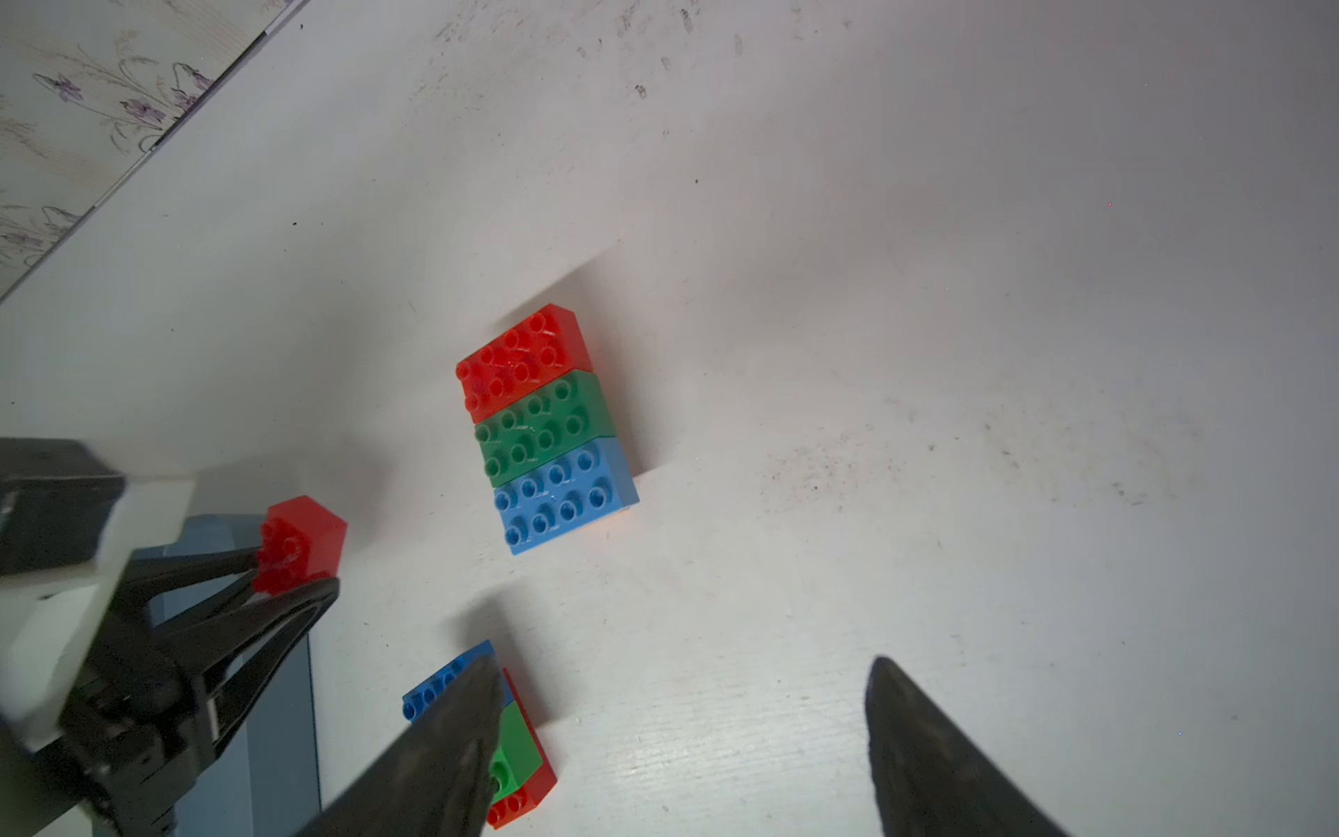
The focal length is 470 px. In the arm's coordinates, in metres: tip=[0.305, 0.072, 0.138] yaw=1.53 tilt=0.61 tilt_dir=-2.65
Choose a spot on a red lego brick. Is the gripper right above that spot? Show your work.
Red lego brick: pixel (537, 353)
Spot straight below the gripper: (769, 546)
Gap right in the picture: about -0.104 m
Gap up in the picture: about 0.085 m
Picture right, in the arm's axes = (cos(yaw), sin(yaw)) = (cos(1.53), sin(1.53)) = (0.041, 0.999)
Picture up, in the arm's axes = (-sin(yaw), cos(yaw)) = (-0.999, 0.041)
Move = gap right * picture right + gap up * picture up = -0.104 * (0.041, 0.999) + 0.085 * (-0.999, 0.041) = (-0.089, -0.100) m
Goal = tip + move = (0.305, 0.072) + (-0.089, -0.100) = (0.216, -0.028) m
Distance to move = sqrt((-0.089)^2 + (-0.100)^2) = 0.134 m
Lined up (within 0.02 m)? 0.134 >= 0.02, so no
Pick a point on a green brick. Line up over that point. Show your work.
Green brick: pixel (555, 420)
Spot straight below the gripper: (769, 546)
Gap right in the picture: about -0.092 m
Gap up in the picture: about 0.055 m
Picture right, in the arm's axes = (cos(yaw), sin(yaw)) = (cos(1.53), sin(1.53)) = (0.041, 0.999)
Picture up, in the arm's axes = (-sin(yaw), cos(yaw)) = (-0.999, 0.041)
Move = gap right * picture right + gap up * picture up = -0.092 * (0.041, 0.999) + 0.055 * (-0.999, 0.041) = (-0.059, -0.090) m
Goal = tip + move = (0.305, 0.072) + (-0.059, -0.090) = (0.246, -0.018) m
Distance to move = sqrt((-0.059)^2 + (-0.090)^2) = 0.108 m
Lined up before the move (within 0.02 m)? 0.108 >= 0.02, so no
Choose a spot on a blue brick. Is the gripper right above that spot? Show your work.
Blue brick: pixel (579, 486)
Spot straight below the gripper: (769, 546)
Gap right in the picture: about -0.079 m
Gap up in the picture: about 0.027 m
Picture right, in the arm's axes = (cos(yaw), sin(yaw)) = (cos(1.53), sin(1.53)) = (0.041, 0.999)
Picture up, in the arm's axes = (-sin(yaw), cos(yaw)) = (-0.999, 0.041)
Move = gap right * picture right + gap up * picture up = -0.079 * (0.041, 0.999) + 0.027 * (-0.999, 0.041) = (-0.030, -0.078) m
Goal = tip + move = (0.305, 0.072) + (-0.030, -0.078) = (0.275, -0.006) m
Distance to move = sqrt((-0.030)^2 + (-0.078)^2) = 0.084 m
Lined up (within 0.02 m)? 0.084 >= 0.02, so no
